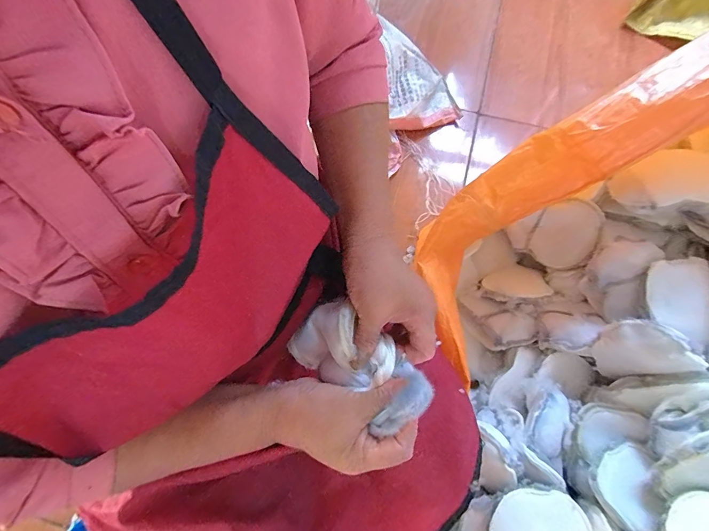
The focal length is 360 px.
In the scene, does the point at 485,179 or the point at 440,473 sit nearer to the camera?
the point at 440,473

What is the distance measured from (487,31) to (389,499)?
4.044 feet

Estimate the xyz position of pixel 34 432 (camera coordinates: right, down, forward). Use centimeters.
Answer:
(-17.3, 9.0, 19.4)

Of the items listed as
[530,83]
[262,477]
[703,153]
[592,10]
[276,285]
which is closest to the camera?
[276,285]

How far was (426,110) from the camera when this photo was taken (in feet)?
3.104

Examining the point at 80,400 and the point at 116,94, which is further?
the point at 80,400

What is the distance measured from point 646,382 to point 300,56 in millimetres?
702

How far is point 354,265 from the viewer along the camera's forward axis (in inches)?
12.25

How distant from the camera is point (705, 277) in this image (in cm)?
57.5

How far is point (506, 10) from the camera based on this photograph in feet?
3.718

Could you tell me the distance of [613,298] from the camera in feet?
2.097

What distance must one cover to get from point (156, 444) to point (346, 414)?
5.87 inches

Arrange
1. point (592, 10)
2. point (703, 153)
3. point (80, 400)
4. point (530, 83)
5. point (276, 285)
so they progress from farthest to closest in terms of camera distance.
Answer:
point (592, 10) → point (530, 83) → point (703, 153) → point (276, 285) → point (80, 400)

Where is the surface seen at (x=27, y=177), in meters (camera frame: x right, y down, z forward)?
(-0.119, -0.032, 0.130)

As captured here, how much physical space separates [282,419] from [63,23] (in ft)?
0.885

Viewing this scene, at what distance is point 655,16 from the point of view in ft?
3.462

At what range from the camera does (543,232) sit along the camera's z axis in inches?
29.72

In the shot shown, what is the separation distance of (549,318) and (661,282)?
0.596 feet

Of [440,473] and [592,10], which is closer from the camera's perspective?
[440,473]

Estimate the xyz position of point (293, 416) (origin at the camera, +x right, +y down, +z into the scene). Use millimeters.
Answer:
(-49, 121, 287)

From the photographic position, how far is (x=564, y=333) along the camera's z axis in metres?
0.663

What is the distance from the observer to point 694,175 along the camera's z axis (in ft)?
2.028

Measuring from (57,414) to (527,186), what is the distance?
604mm
